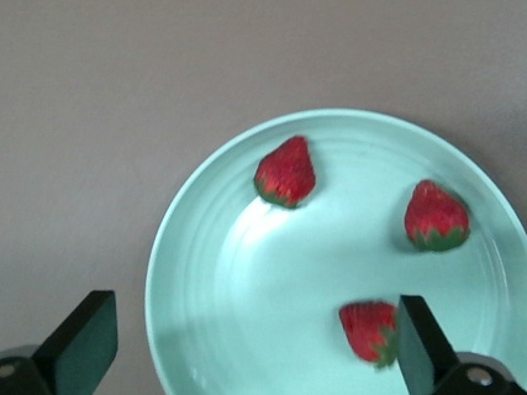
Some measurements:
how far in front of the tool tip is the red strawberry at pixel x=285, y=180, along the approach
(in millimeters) about 83 millimeters
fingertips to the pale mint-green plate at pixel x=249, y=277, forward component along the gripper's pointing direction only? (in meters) about 0.102 meters
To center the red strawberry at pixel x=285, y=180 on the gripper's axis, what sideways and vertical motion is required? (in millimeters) right: 9 millimeters, up: 34 millimeters
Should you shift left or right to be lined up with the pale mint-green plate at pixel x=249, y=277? left
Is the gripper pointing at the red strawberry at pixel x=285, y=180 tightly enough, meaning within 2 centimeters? no
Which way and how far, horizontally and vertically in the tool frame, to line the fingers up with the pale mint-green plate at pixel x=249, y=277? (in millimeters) left: 11 millimeters, down: 24 millimeters
